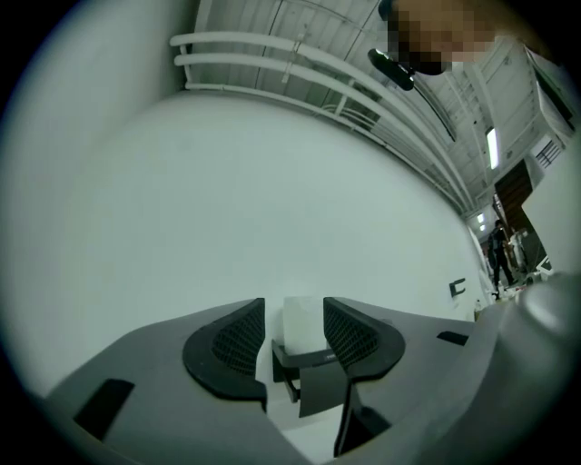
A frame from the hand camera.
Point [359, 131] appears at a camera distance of one hundred two centimetres.
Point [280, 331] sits twenty-five centimetres from the camera.
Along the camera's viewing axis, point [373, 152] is one hundred four centimetres out.
